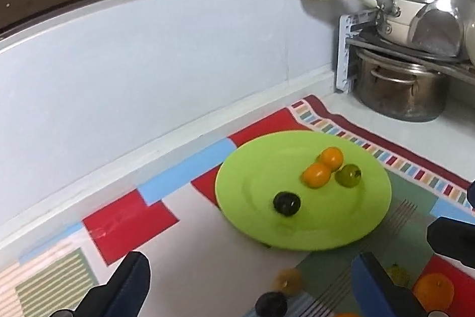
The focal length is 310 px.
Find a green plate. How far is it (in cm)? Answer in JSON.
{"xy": [254, 180], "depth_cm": 41.0}
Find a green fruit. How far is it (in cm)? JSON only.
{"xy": [348, 176], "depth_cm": 37.8}
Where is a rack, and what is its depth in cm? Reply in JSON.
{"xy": [446, 69], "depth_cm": 41.1}
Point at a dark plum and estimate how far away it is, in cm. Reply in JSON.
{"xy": [287, 204], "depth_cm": 34.5}
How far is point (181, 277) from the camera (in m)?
0.31
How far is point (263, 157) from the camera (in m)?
0.44
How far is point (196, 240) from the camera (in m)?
0.35
